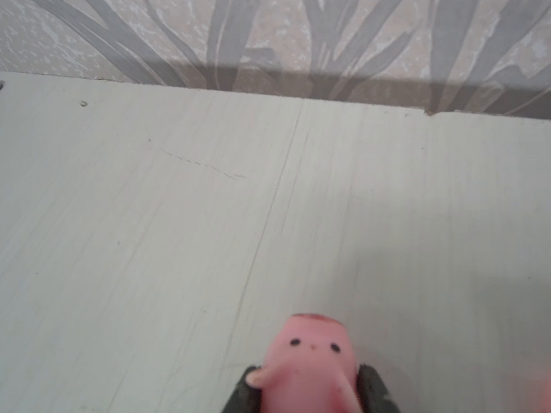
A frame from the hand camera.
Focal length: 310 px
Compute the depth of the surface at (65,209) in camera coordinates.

16.9 cm

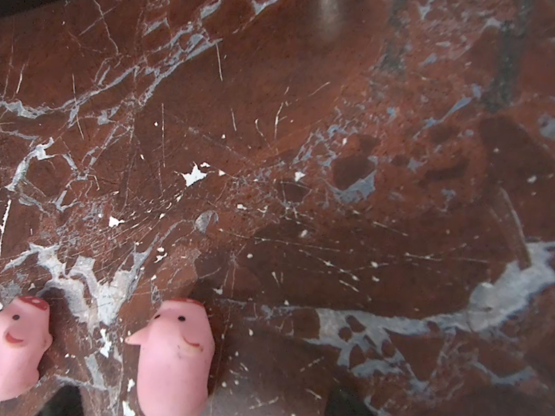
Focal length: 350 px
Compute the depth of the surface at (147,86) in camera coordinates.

19.0 cm

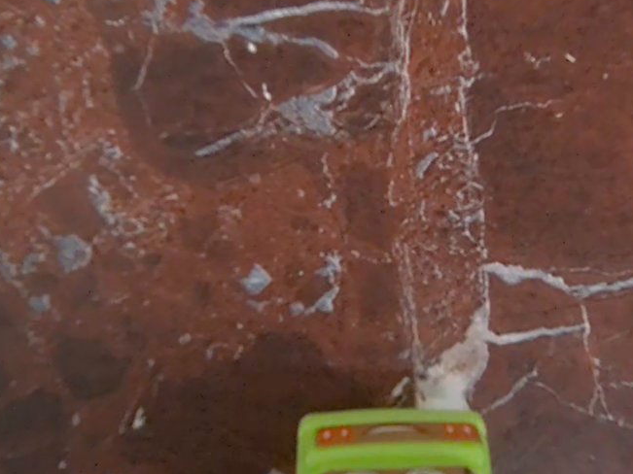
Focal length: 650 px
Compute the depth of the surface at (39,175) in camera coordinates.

11.7 cm

